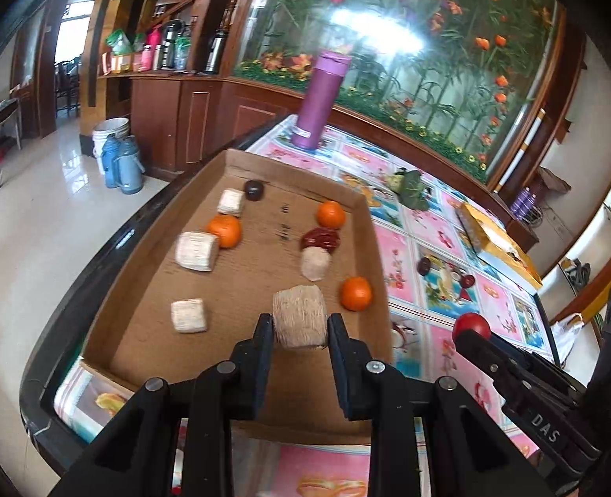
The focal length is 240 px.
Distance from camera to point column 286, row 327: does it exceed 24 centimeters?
no
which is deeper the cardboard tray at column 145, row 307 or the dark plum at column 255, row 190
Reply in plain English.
Comparing the dark plum at column 255, row 190 and the cardboard tray at column 145, row 307, the more distant object is the dark plum.
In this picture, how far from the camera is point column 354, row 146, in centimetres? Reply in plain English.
From where the picture was taken, point column 354, row 146 is about 57.2 centimeters away.
